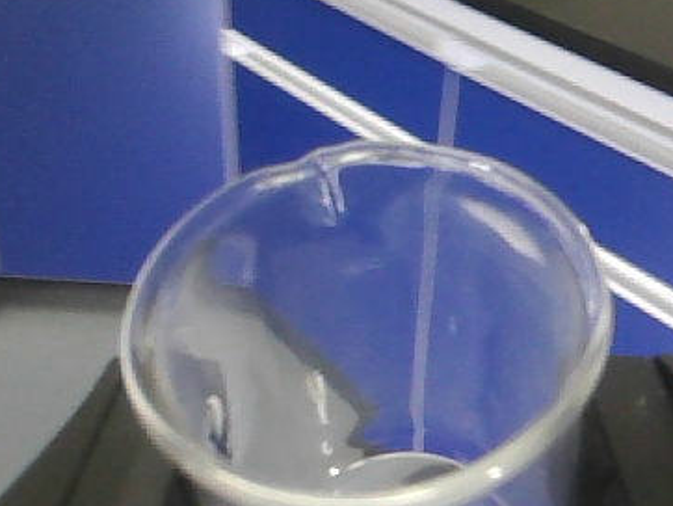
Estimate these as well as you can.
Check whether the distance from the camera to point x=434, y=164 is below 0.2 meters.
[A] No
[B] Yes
B

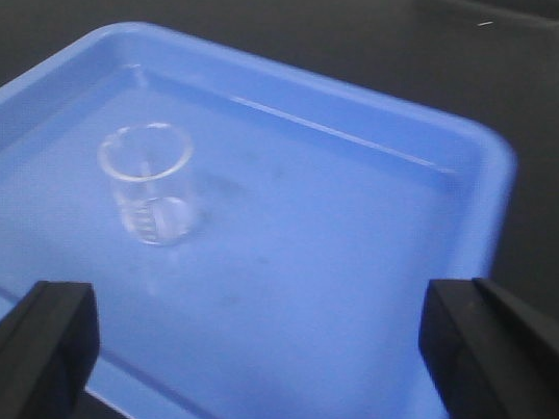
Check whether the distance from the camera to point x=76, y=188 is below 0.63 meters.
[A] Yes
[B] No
A

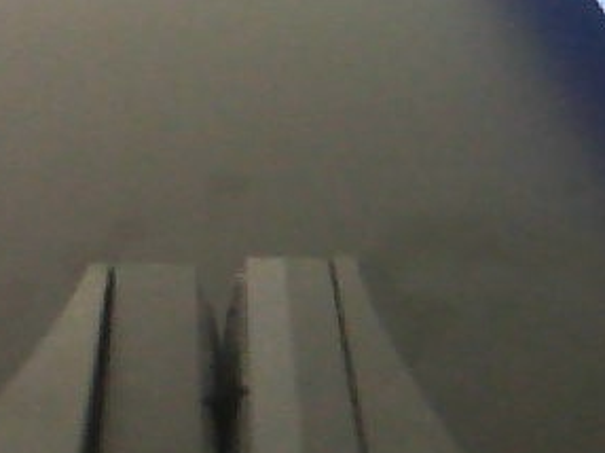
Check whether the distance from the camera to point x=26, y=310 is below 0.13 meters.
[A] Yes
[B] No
B

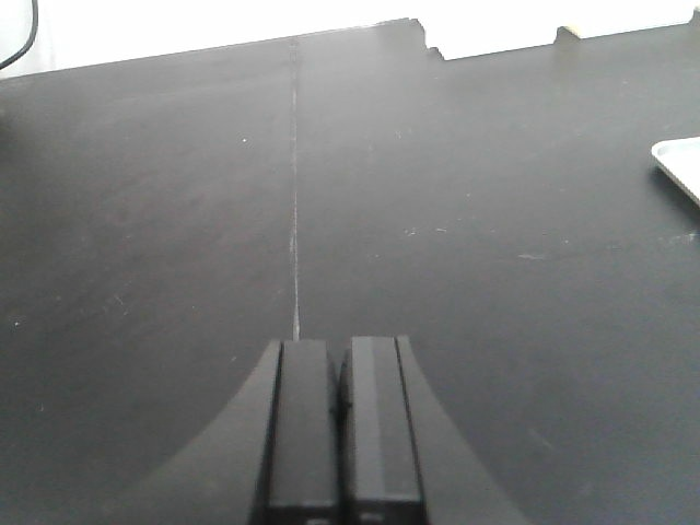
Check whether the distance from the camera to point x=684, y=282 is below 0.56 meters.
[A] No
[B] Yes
B

